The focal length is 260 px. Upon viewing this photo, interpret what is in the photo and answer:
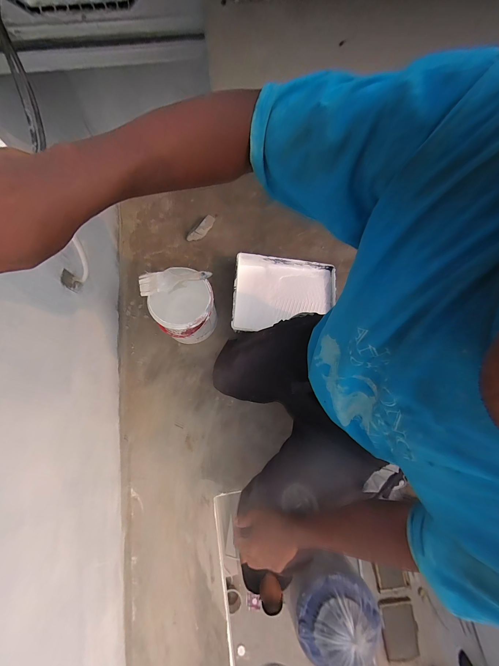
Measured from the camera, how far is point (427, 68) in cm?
18.0

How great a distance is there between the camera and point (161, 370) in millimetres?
830

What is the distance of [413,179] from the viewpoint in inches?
7.34

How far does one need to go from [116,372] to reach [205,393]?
10.83 inches

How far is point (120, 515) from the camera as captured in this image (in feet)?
2.279

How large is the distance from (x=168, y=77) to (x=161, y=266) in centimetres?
54.8

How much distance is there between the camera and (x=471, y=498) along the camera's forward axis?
0.693ft

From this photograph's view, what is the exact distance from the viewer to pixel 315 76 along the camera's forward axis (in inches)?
9.23

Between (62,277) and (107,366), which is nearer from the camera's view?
(62,277)

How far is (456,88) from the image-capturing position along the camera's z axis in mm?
168

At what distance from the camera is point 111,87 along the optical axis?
0.510 meters

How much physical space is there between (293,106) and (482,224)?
0.194m

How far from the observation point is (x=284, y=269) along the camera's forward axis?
35.87 inches

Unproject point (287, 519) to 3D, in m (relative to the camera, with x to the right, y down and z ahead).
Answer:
(0.070, 0.345, 0.481)

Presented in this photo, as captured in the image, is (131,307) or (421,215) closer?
(421,215)

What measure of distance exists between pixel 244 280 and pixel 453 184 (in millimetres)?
723

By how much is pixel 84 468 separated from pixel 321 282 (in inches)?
33.42

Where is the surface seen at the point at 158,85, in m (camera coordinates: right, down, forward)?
(-0.175, -0.478, 0.502)

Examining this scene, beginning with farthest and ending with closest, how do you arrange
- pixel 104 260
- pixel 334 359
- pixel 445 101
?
1. pixel 104 260
2. pixel 334 359
3. pixel 445 101

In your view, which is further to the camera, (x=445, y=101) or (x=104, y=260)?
(x=104, y=260)

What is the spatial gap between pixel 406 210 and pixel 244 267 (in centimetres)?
70.8

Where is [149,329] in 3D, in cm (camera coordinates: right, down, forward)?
(-33.3, -1.0, 86.6)

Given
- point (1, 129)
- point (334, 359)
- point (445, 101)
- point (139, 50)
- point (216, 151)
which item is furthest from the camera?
point (1, 129)
